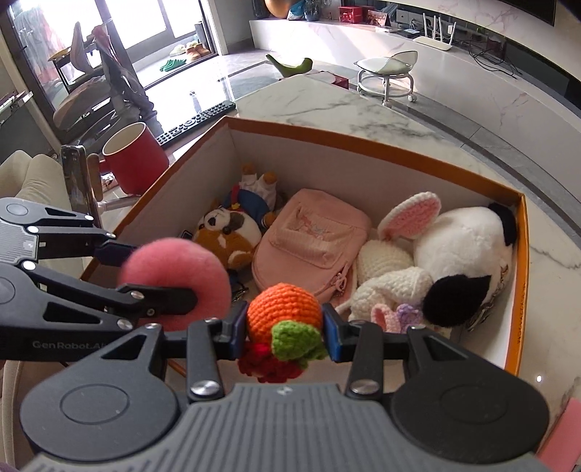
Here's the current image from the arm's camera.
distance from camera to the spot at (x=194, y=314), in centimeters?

About 16.6cm

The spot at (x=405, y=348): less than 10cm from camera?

Yes

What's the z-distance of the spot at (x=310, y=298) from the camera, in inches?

About 4.9in

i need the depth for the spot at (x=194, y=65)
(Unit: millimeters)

About 2065mm

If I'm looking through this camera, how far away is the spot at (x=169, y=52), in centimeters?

About 263.1cm

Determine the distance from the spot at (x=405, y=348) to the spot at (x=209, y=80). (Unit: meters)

About 2.166m

